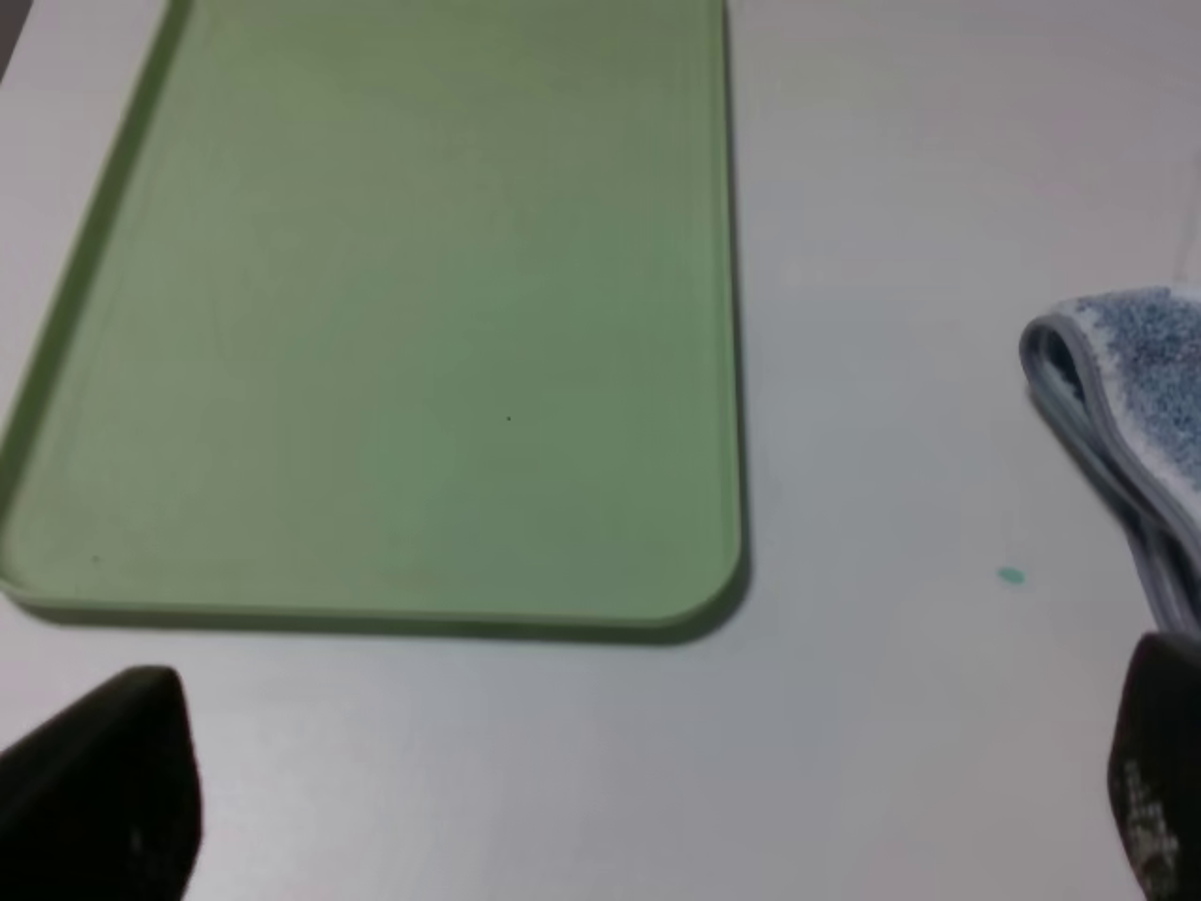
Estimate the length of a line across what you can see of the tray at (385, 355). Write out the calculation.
True size ≈ 27.2 cm
Opposite edges: (49, 319), (732, 319)
Apparent size = 732 - 49 = 683 px
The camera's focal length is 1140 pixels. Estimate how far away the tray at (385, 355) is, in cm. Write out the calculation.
Depth = focal length * true size / apparent size = 1140 * 27.2 / 683 = 45.4 cm
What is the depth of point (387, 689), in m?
0.376
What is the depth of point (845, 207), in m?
0.510
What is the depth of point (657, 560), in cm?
40.4
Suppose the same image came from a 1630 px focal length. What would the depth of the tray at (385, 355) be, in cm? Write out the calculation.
Depth = focal length * true size / apparent size = 1630 * 27.2 / 683 = 64.9 cm
